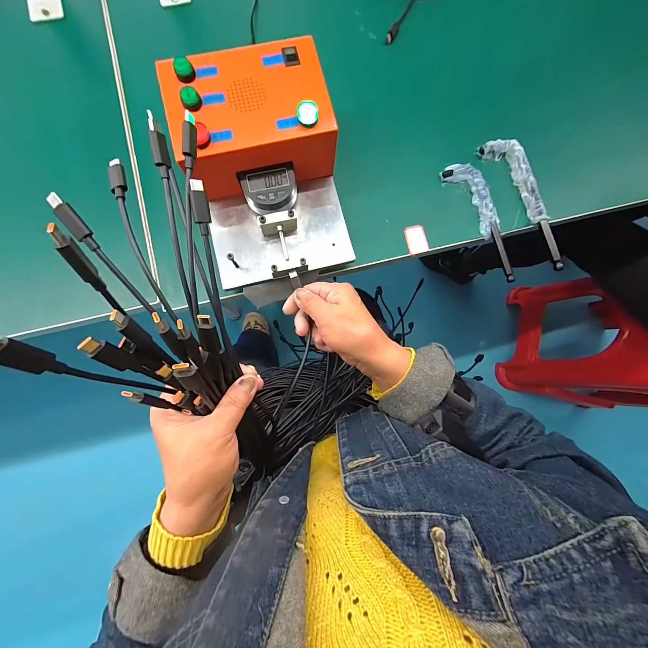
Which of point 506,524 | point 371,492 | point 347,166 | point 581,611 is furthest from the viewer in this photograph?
point 347,166

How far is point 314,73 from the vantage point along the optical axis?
0.879ft

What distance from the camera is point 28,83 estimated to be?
30.17 inches

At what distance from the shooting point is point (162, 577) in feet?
0.687

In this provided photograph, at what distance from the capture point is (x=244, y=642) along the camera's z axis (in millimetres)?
137

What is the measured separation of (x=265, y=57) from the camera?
0.269 m

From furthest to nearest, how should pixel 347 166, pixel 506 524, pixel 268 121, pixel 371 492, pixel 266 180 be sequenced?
pixel 347 166
pixel 266 180
pixel 268 121
pixel 371 492
pixel 506 524

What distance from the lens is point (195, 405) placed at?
19.5 centimetres

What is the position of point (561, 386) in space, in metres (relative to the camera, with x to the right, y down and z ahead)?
(0.773, 0.205, 0.917)

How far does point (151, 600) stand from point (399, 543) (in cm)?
19.4

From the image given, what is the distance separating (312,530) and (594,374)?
97.7cm

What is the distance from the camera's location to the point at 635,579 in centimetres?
12.6

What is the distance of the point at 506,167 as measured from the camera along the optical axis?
0.371m

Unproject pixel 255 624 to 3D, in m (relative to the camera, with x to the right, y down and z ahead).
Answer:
(-0.035, 0.152, 0.143)

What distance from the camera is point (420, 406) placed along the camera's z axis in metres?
0.267

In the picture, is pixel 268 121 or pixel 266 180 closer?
pixel 268 121

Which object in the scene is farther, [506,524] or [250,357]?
[250,357]

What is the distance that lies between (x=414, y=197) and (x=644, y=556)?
13.89 inches

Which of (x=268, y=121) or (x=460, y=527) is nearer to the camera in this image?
(x=460, y=527)

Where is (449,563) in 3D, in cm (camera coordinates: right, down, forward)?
(6.3, 12.0, 14.2)

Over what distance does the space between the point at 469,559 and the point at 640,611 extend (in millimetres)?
66

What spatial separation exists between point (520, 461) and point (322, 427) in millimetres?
208

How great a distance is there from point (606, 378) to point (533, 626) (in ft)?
3.128
